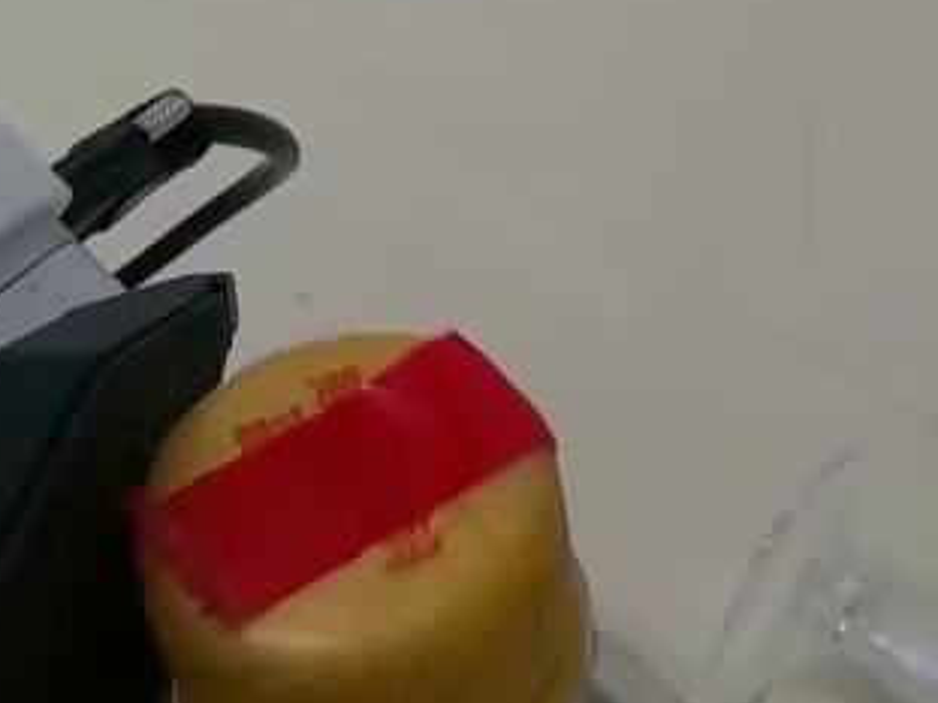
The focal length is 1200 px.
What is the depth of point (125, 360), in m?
0.07
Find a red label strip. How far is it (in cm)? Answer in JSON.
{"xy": [387, 454], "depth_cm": 7.7}
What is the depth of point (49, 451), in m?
0.07
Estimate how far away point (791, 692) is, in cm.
28.1
